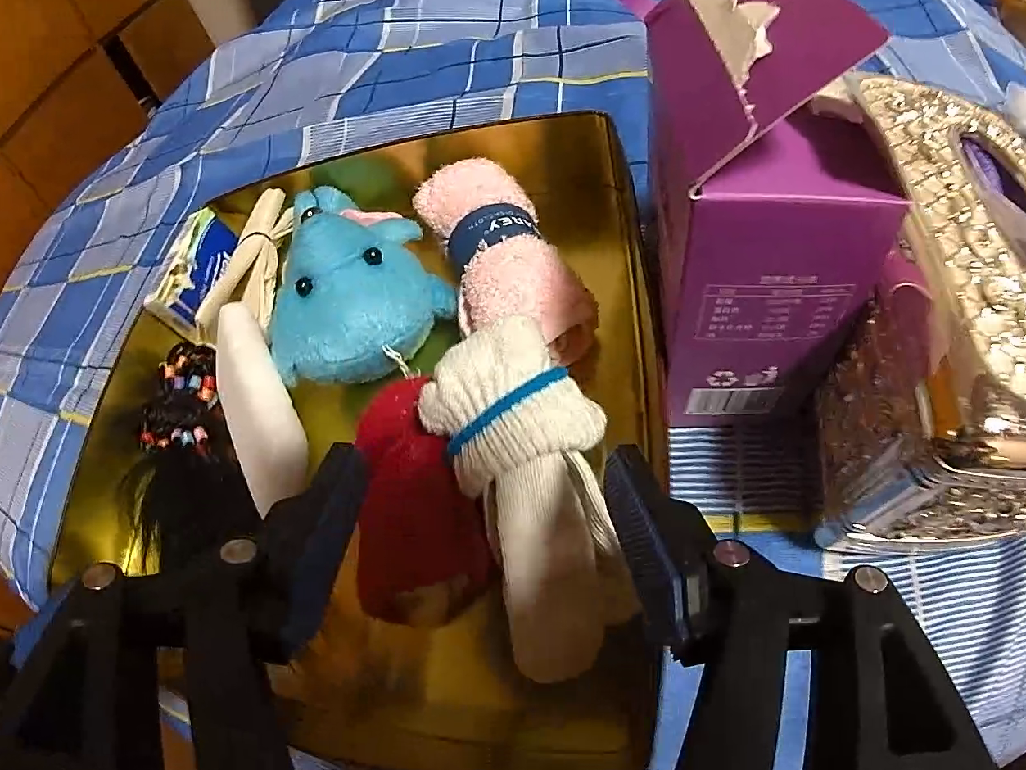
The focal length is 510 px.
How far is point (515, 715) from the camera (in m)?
0.138
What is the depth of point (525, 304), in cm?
19.2
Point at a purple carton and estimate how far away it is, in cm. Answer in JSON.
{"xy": [784, 206], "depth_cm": 9.3}
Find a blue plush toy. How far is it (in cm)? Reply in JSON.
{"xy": [352, 296], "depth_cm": 19.5}
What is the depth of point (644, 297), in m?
0.169
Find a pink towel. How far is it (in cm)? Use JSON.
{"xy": [479, 210], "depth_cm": 22.8}
